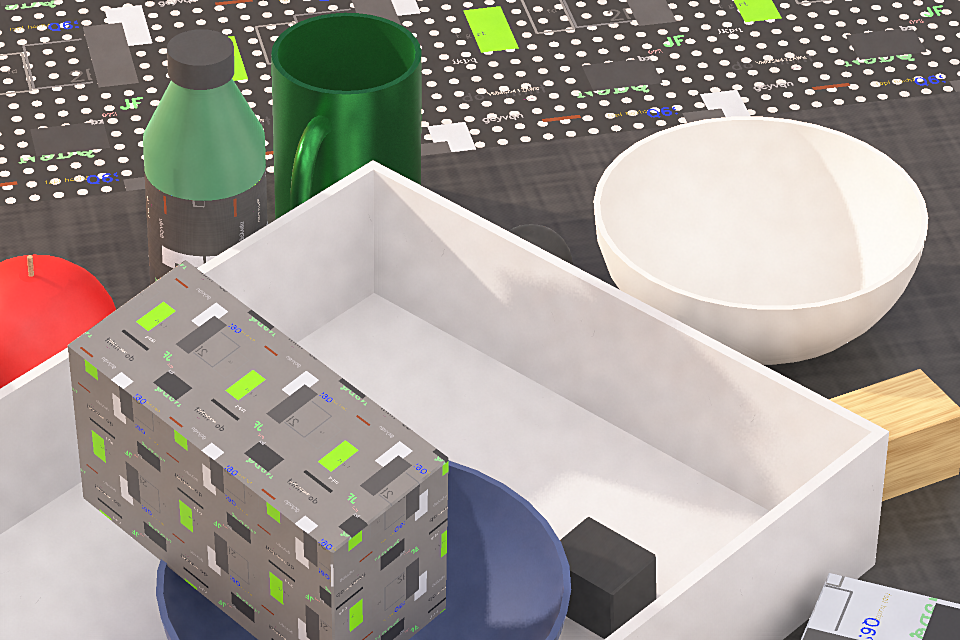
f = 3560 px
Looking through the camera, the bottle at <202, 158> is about 1.60 m away.
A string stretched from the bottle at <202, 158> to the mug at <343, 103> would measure 0.11 m.
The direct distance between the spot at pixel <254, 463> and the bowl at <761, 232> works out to 0.43 m.
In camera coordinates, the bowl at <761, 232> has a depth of 1.74 m.
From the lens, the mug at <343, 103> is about 1.68 m away.
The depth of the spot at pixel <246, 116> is 1.61 m.
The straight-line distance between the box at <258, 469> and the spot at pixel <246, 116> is 0.28 m.
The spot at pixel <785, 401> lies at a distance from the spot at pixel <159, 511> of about 0.28 m.
